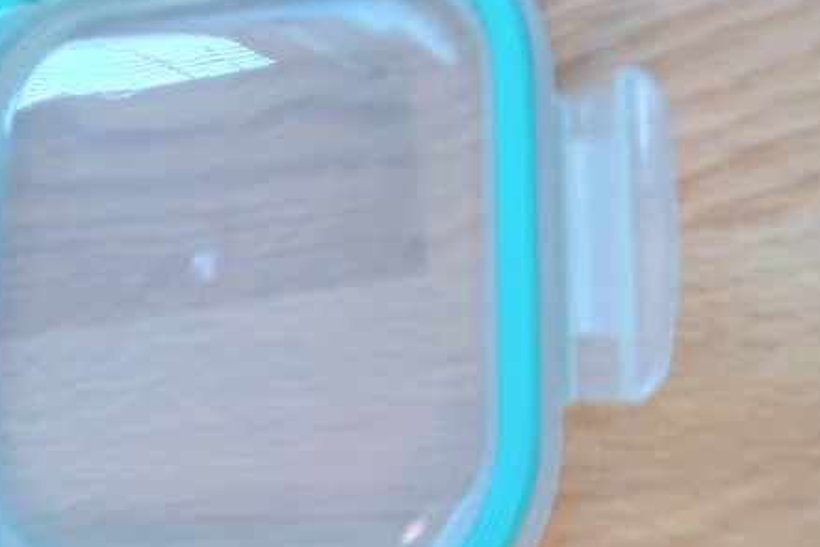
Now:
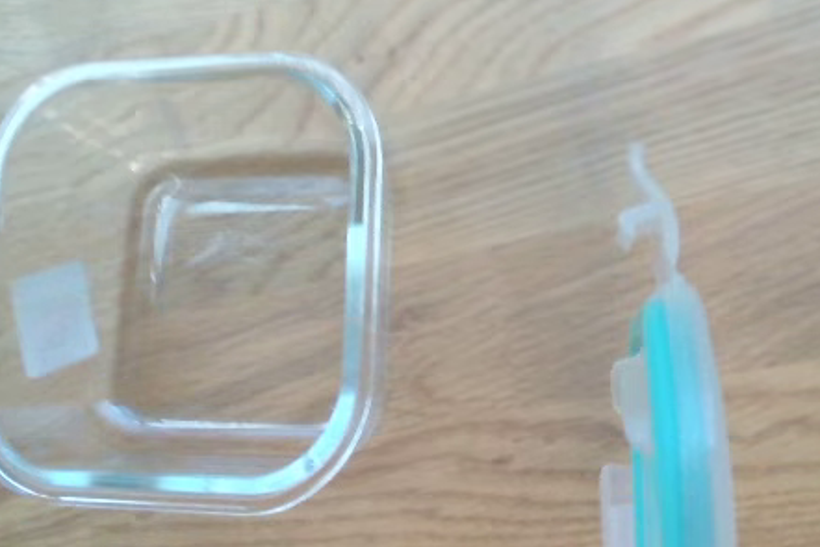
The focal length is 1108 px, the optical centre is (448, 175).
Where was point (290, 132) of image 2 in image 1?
out of view
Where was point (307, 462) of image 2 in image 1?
out of view
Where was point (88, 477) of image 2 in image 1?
out of view
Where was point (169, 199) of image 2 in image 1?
out of view
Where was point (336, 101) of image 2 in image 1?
out of view
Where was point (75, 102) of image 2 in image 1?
out of view
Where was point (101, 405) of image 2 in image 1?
out of view
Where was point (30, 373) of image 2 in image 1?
out of view
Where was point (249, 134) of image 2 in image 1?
out of view
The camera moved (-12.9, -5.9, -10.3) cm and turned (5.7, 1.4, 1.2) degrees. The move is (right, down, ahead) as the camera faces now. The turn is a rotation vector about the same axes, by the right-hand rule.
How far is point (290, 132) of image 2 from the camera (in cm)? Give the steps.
In image 1: out of view, so can't triangulate
Estimated depth ≈ 37.9 cm
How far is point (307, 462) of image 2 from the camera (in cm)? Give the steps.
In image 1: out of view, so can't triangulate
Estimated depth ≈ 29.8 cm
